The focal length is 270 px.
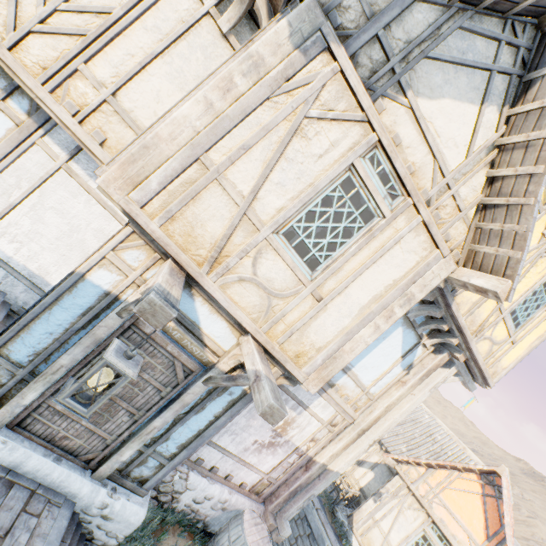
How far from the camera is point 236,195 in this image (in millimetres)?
3199

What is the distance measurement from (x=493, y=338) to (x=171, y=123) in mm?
7511

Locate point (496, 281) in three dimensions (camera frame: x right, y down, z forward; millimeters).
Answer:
(3198, 116, 3898)

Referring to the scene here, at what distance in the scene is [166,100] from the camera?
3.79m

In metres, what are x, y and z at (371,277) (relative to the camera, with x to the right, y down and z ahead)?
(1.43, 0.07, 3.97)

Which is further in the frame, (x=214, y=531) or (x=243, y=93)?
(x=214, y=531)

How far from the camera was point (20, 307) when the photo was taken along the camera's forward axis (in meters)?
4.51

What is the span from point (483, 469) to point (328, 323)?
1036 cm

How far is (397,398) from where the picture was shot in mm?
6461

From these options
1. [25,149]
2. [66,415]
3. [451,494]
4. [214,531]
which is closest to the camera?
[66,415]

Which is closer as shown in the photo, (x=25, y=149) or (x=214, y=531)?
(x=25, y=149)

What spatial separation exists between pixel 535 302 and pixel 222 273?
7158 millimetres

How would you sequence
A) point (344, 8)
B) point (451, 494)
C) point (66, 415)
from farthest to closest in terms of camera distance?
point (451, 494) > point (66, 415) > point (344, 8)

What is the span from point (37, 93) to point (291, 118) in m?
3.20

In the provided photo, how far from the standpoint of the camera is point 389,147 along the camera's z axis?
3465 mm

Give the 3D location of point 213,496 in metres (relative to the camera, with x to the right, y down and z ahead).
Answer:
(-1.24, 4.66, 5.70)

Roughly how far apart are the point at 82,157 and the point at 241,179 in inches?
113

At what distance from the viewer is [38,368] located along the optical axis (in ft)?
11.1

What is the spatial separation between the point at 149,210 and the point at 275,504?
281 inches

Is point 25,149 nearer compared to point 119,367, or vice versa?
point 119,367

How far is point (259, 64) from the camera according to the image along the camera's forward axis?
2930 mm

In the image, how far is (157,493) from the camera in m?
5.23

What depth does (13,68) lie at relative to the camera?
329 cm
